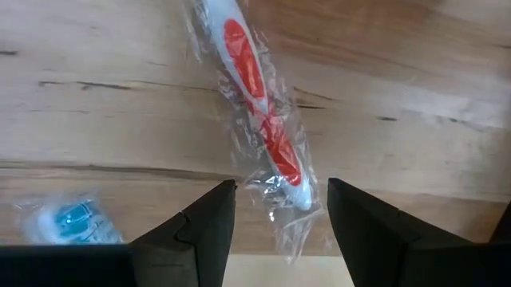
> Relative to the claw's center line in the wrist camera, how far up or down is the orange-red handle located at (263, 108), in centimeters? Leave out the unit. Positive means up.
3.2
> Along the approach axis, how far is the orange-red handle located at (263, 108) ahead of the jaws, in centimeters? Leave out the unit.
1.1
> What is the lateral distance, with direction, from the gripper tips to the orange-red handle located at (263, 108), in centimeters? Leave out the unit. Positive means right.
-0.9
